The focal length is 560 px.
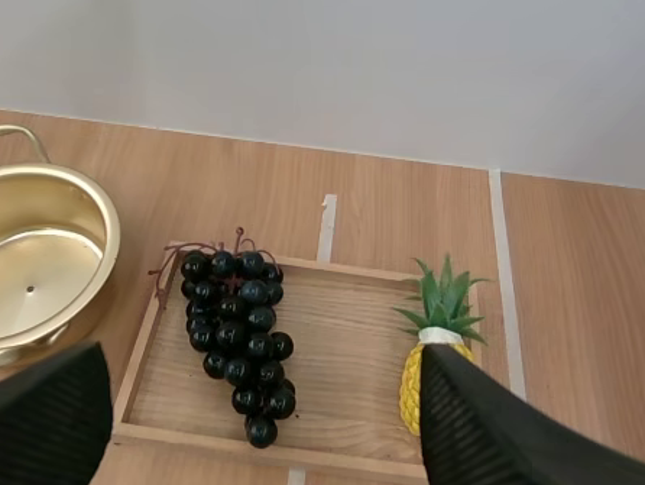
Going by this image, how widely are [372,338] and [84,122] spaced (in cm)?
36.9

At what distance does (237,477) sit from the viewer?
1.298 ft

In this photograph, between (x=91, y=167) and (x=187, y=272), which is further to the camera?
(x=91, y=167)

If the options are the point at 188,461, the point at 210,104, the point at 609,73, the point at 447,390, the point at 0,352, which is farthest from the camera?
the point at 210,104

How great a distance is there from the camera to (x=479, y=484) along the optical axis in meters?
0.08

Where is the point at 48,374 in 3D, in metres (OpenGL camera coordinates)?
(-0.046, -0.022, -0.095)

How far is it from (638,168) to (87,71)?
54.3 centimetres

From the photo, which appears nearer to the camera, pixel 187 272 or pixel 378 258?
pixel 187 272

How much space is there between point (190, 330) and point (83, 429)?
30.5 cm

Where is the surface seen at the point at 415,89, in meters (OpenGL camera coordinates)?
(0.083, 0.137, -0.495)

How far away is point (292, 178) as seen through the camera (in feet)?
1.80

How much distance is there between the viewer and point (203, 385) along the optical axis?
16.59 inches

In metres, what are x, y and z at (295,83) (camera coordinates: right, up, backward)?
(-0.024, 0.145, -0.506)

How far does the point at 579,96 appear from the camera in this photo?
0.48 meters

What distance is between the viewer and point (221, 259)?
431 millimetres

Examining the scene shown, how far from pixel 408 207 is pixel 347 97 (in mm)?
119

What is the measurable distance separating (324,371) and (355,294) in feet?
0.23

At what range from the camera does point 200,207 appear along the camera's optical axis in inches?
20.59

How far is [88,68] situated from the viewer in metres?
0.52

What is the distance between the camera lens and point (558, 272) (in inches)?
19.88

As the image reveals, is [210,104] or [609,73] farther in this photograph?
[210,104]

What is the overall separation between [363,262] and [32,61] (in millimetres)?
361

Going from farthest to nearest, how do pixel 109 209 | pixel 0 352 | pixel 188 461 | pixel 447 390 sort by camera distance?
pixel 109 209, pixel 188 461, pixel 0 352, pixel 447 390
